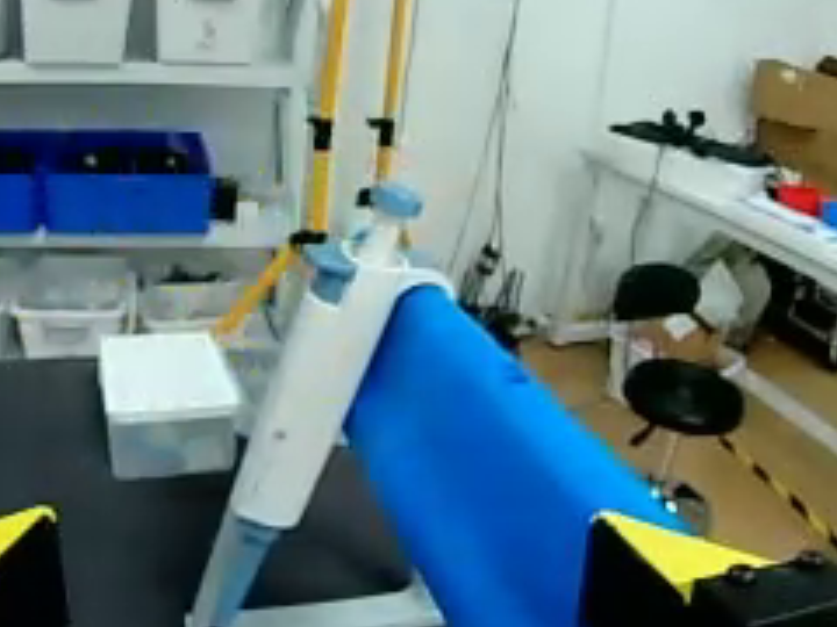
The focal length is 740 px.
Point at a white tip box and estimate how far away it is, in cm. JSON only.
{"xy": [169, 398], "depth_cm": 55.6}
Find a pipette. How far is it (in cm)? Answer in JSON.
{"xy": [319, 370], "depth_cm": 26.1}
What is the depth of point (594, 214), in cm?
270.1
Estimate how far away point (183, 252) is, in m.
2.283
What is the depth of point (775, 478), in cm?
185.9
